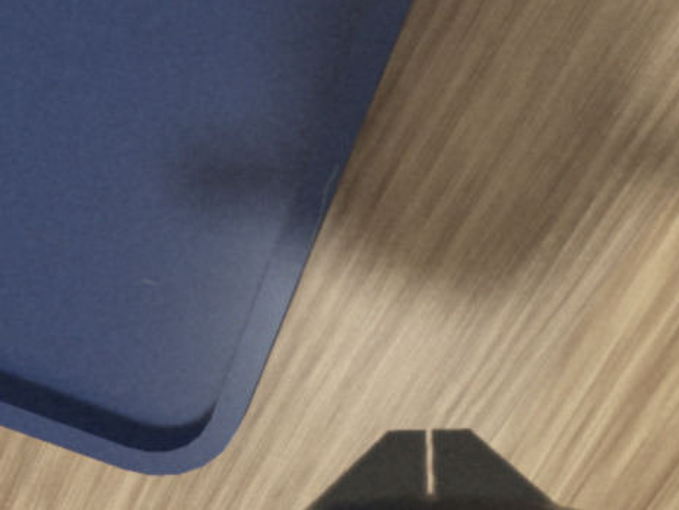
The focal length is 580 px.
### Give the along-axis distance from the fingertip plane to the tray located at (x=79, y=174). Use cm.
Along the gripper's pointing direction, the tray lies ahead of the fingertips by 4.5cm.

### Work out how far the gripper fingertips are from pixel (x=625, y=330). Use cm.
The distance separating pixel (x=625, y=330) from the fingertips is 7.2cm.

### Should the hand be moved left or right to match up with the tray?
In the photo, the tray is found to the left of the gripper.

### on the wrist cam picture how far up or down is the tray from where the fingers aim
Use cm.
The end-effector-frame vertical offset from the gripper line to the tray comes out to 4.4cm up.

